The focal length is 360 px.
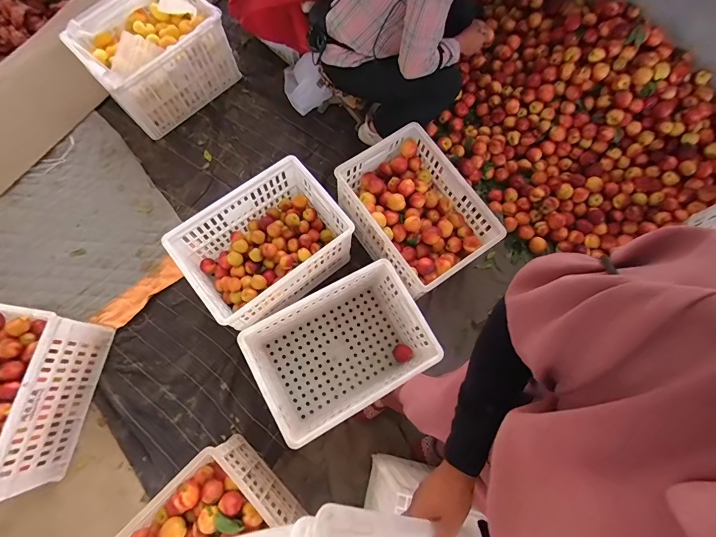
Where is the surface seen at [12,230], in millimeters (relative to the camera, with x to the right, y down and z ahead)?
(-1281, -140, 1339)

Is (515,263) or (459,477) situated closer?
(459,477)

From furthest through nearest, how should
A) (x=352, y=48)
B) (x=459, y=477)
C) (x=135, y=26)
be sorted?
(x=135, y=26)
(x=352, y=48)
(x=459, y=477)

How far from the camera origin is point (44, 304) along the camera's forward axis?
131.6 cm

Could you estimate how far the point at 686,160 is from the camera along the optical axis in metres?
1.436

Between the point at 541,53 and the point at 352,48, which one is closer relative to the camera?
the point at 352,48

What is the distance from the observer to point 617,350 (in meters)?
0.192

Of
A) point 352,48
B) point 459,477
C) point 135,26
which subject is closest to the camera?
point 459,477

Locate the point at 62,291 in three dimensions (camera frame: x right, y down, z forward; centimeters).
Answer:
(-109.2, 8.3, 133.3)

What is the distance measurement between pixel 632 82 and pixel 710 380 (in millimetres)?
1729

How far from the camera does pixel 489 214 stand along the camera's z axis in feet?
3.927

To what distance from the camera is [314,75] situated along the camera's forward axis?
143.8 cm

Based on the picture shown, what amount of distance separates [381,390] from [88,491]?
99.4 cm

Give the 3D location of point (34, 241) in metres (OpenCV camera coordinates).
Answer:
(-1.194, -0.100, 1.334)

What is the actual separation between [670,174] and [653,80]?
36.8 cm

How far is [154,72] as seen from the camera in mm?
1306

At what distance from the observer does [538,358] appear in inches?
10.60

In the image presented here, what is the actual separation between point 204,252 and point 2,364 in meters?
0.662

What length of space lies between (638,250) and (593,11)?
5.376 feet

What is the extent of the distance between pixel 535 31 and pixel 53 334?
198.3cm

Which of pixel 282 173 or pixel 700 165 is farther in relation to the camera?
pixel 700 165

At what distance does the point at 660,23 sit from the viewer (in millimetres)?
1251

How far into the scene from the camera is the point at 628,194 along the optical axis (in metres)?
1.450
